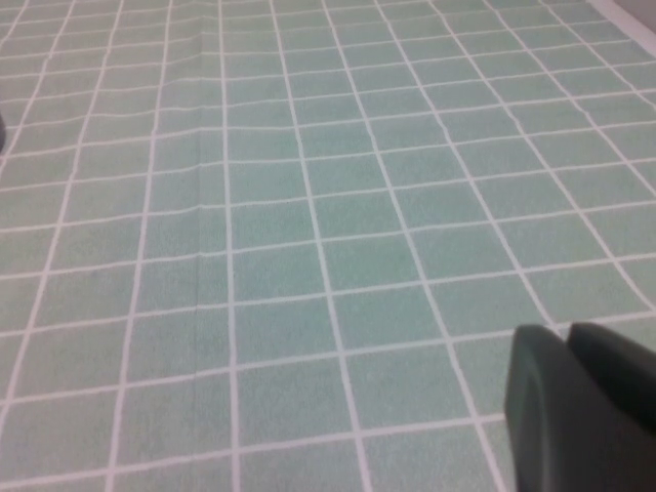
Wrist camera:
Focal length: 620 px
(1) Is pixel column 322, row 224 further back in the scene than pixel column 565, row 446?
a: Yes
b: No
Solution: a: Yes
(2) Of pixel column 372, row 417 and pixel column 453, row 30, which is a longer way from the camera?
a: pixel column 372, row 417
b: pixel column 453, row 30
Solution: b: pixel column 453, row 30
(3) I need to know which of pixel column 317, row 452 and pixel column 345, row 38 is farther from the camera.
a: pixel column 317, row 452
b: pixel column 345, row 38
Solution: b: pixel column 345, row 38
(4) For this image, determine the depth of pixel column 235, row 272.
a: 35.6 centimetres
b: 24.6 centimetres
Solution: a: 35.6 centimetres
